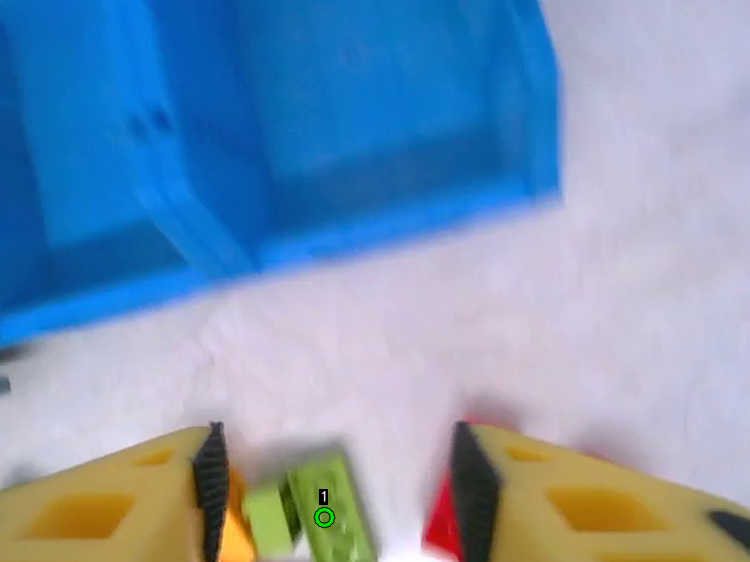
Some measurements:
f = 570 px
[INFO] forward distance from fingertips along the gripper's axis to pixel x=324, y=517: 5.5 inches
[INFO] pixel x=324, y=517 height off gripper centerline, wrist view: Down by 7.6 inches
